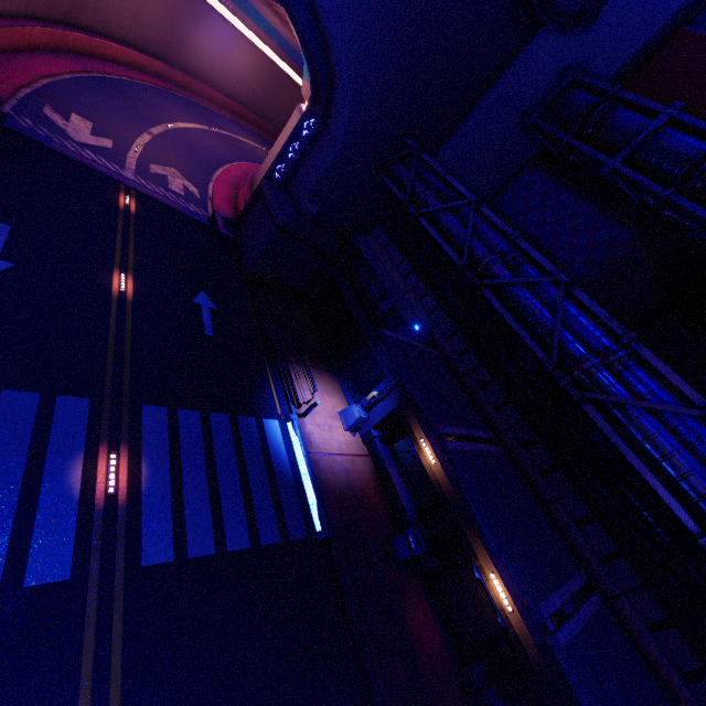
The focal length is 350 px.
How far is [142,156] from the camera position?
2153cm

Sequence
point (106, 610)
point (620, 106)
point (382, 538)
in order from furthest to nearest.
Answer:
point (620, 106)
point (382, 538)
point (106, 610)

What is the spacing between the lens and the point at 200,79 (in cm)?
3912

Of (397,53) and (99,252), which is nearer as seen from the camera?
(99,252)

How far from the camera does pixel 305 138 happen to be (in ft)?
64.2

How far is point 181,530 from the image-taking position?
9227 millimetres

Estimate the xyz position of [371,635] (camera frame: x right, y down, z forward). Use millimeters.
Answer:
(542, 8429, 10516)

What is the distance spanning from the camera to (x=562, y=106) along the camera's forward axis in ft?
53.1

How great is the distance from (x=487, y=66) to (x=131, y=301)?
62.3 feet

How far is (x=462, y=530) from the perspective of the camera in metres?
12.8

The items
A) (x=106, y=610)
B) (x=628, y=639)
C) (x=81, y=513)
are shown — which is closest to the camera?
(x=106, y=610)

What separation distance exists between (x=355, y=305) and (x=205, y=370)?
28.8 ft

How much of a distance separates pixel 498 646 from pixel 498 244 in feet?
46.2

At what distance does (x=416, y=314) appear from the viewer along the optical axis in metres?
16.2

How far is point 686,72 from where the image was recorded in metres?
14.6

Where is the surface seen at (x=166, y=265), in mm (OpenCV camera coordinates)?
(-8492, -3983, 16031)

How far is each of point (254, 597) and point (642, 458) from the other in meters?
11.0

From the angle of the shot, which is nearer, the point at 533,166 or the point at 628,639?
the point at 628,639

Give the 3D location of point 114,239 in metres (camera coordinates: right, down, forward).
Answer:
(-10.05, -4.76, 14.86)

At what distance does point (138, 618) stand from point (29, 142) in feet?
63.1

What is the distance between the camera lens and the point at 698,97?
14.1 meters

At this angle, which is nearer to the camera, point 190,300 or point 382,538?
point 382,538

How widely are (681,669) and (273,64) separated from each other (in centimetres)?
5915
